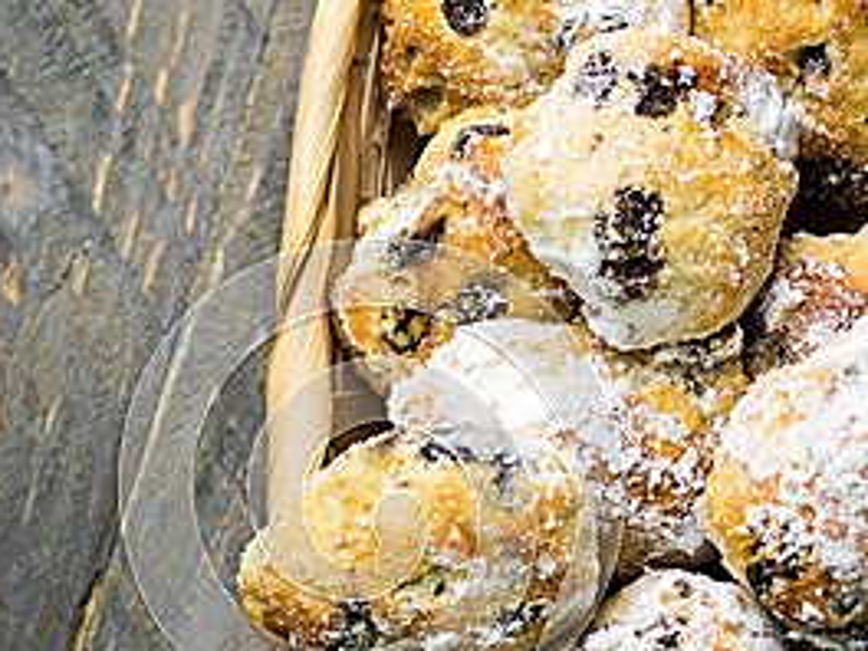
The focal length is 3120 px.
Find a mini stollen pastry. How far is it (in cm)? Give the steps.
Position in the image: (596, 415)
Edge pixels: (432, 356), (708, 465)
Span in pixels = √((708 - 432)² + (465 - 356)²) = 297 px
Physical span ≈ 5.3 cm
Distance = focal length · physical span / span in pixels = 3120 · 5.3 / 297 = 55.7 cm
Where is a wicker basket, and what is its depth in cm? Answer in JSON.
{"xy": [300, 290], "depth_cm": 58.6}
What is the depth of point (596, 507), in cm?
55.7
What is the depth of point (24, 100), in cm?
70.9
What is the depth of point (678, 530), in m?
0.565
